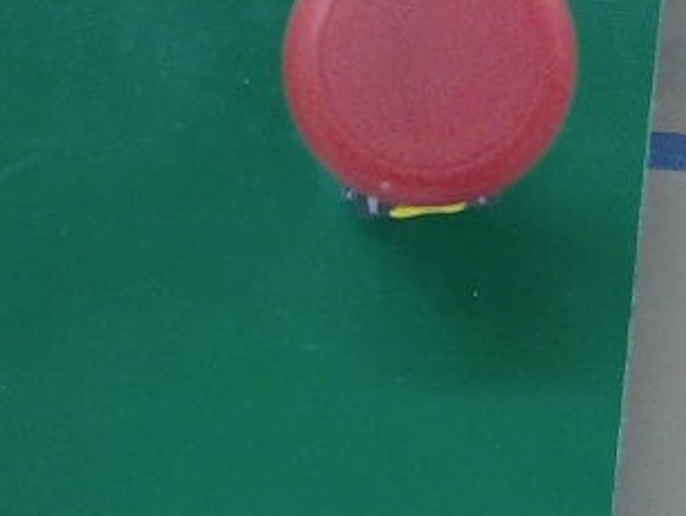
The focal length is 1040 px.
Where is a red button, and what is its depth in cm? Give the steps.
Position in the image: (433, 30)
Edges: (285, 59), (575, 59)
Span in pixels = 575 − 285 = 290 px
Physical span ≈ 4.4 cm
Depth = focal length × physical span / span in pixels = 1040 × 4.4 / 290 = 15.8 cm
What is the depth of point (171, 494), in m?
0.215
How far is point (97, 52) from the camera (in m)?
0.205
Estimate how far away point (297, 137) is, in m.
0.208
